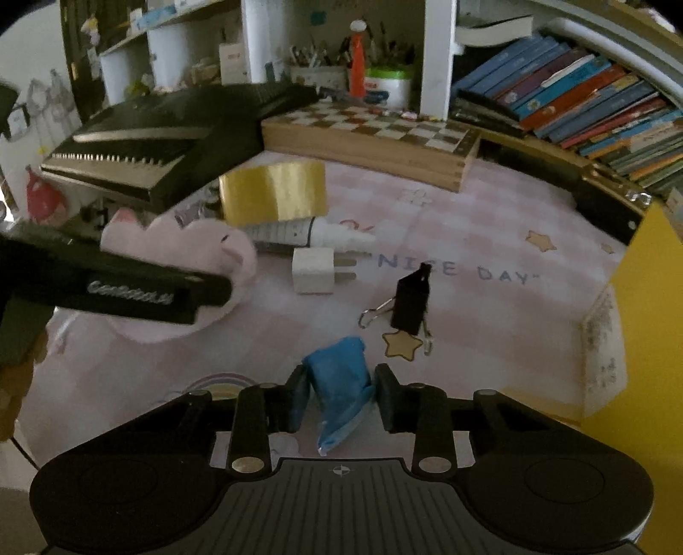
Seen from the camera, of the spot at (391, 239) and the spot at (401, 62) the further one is the spot at (401, 62).
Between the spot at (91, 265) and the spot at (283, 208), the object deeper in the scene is the spot at (283, 208).
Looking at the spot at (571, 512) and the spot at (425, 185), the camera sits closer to the spot at (571, 512).
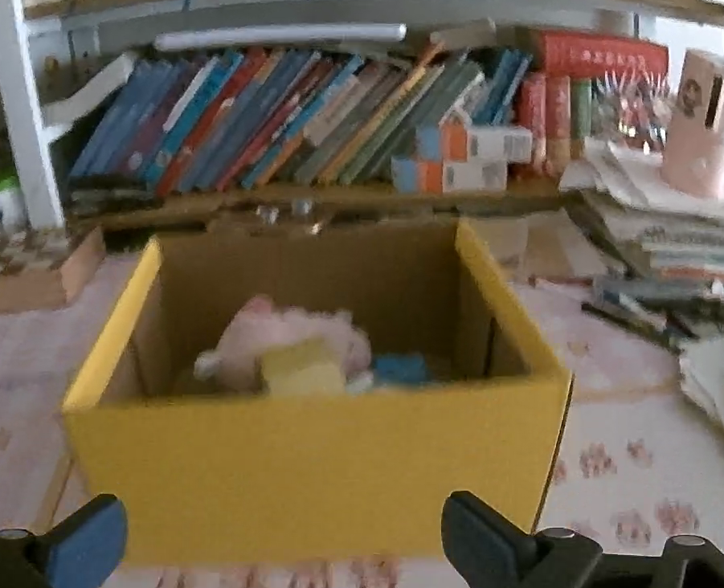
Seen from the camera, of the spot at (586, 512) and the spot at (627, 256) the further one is the spot at (627, 256).
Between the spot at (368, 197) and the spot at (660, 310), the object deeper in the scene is the spot at (368, 197).
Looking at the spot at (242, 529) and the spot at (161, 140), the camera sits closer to the spot at (242, 529).
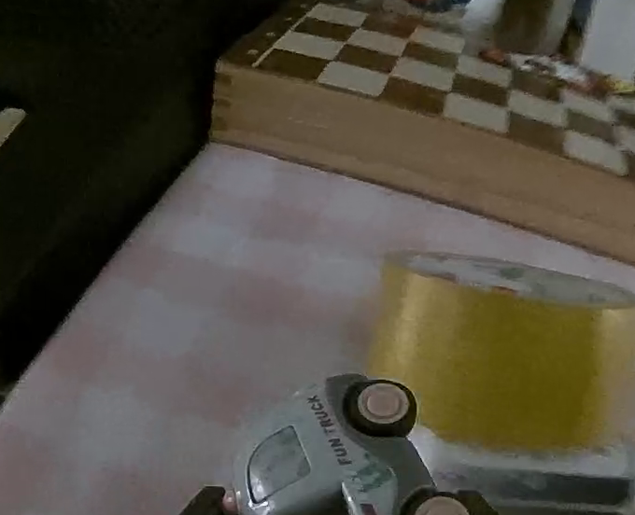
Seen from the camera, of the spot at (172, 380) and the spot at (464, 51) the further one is the spot at (464, 51).
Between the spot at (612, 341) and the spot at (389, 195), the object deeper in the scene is the spot at (389, 195).
